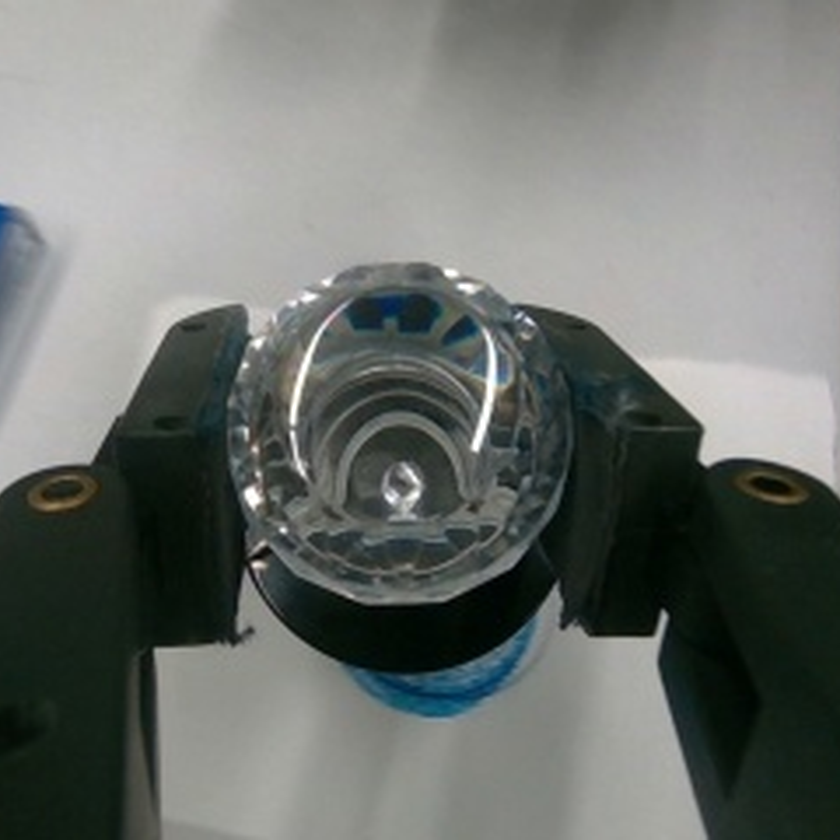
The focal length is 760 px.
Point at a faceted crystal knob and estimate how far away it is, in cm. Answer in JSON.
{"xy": [397, 418], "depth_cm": 10.1}
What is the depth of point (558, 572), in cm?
9.8
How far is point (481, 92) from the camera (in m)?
0.198
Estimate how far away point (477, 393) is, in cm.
9.9
